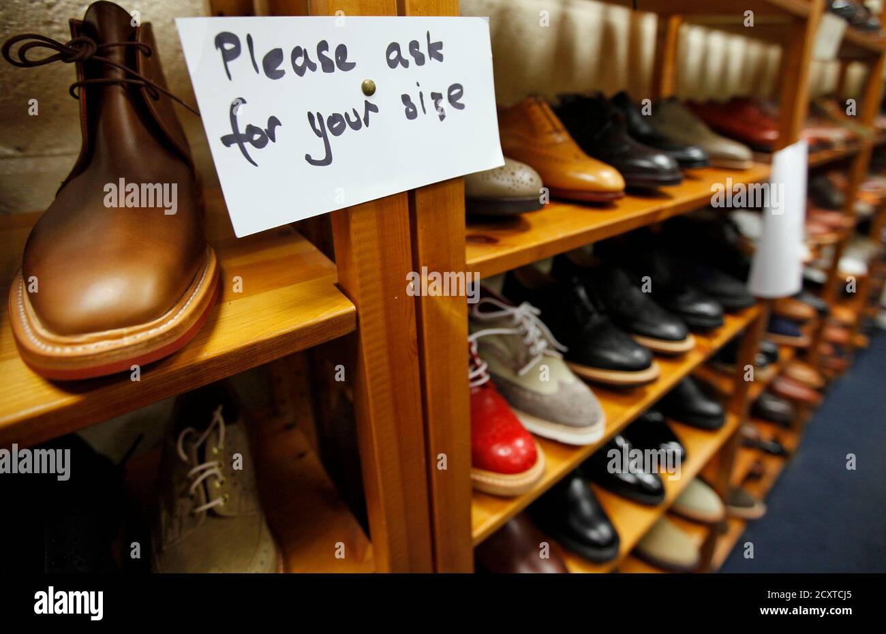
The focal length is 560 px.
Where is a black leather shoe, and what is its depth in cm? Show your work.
Position in the image: (582, 329)
Endpoints: (510, 272), (647, 382)
Size in the image = sqrt((647 - 510)^2 + (382 - 272)^2) = 176 px
True size ≈ 22.1 cm
Depth = focal length * true size / size in the image = 560 * 22.1 / 176 = 70.3 cm
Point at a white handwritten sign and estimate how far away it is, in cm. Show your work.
Position in the image: (330, 114)
Endpoints: (203, 117), (493, 99)
Size in the image = sqrt((493 - 203)^2 + (117 - 99)^2) = 291 px
True size ≈ 16.7 cm
Depth = focal length * true size / size in the image = 560 * 16.7 / 291 = 32.1 cm
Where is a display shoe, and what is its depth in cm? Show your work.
Position in the image: (209, 493)
Endpoints: (200, 388), (216, 571)
Size in the image = sqrt((216 - 200)^2 + (571 - 388)^2) = 184 px
True size ≈ 15.5 cm
Depth = focal length * true size / size in the image = 560 * 15.5 / 184 = 47.2 cm
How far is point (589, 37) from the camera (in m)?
0.876
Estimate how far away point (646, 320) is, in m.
0.748
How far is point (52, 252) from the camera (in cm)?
31.5
